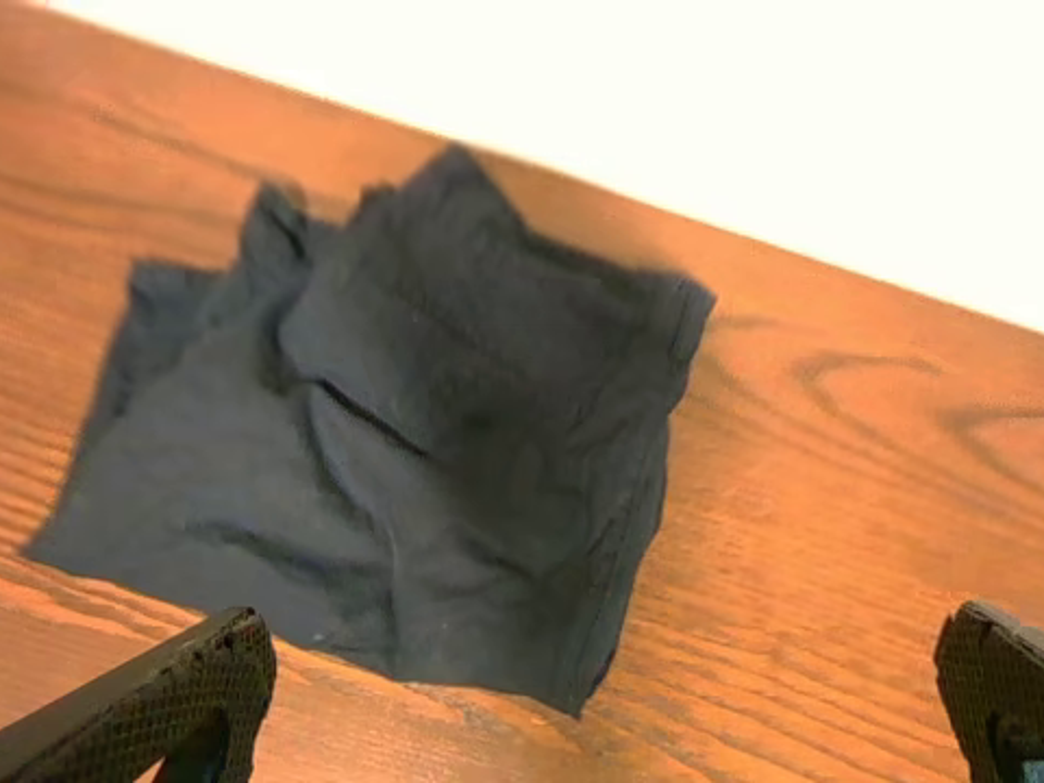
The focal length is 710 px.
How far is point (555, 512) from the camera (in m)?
0.361
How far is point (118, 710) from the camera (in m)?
0.066
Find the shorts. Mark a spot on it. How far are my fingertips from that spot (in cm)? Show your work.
Where the fingertips would meet: pixel (601, 643), depth: about 9.5 cm
Shorts: pixel (407, 414), depth: about 36.1 cm
Ahead = object depth - fingertip depth = 36.1 - 9.5 = 26.6 cm
Right of the fingertips: about -10.1 cm
Down from the fingertips: about -2.3 cm
Straight-line distance = sqrt(ahead^2 + right^2 + down^2) = sqrt(26.6^2 + (-10.1)^2 + (-2.3)^2) = 28.5 cm
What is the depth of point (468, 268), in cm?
39.5
